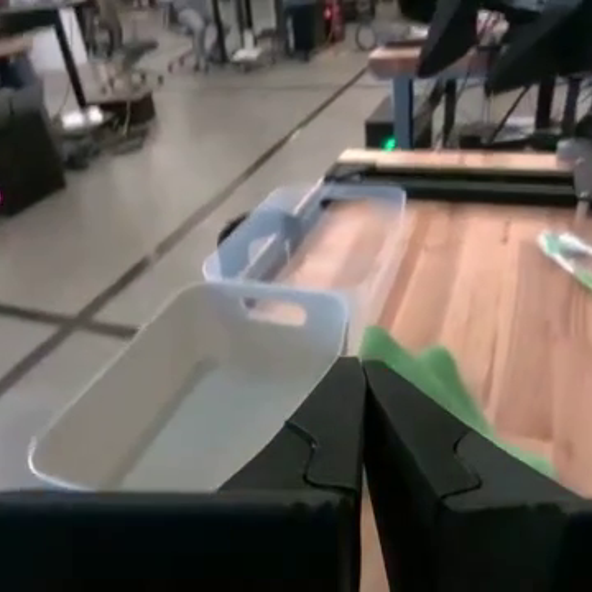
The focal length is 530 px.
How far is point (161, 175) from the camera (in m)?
3.524
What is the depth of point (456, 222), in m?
0.640
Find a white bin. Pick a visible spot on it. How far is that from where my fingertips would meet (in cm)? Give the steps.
Where the fingertips would meet: pixel (361, 393), depth ~ 11.0 cm
White bin: pixel (321, 219), depth ~ 66.8 cm
Forward = object depth - fingertip depth = 66.8 - 11.0 = 55.8 cm
Right of the fingertips ~ 0.1 cm
Down from the fingertips ~ -12.0 cm
Total distance = sqrt(forward**2 + right**2 + down**2) = sqrt(55.8**2 + 0.1**2 + (-12.0)**2) = 57.1 cm
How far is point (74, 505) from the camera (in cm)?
3.5
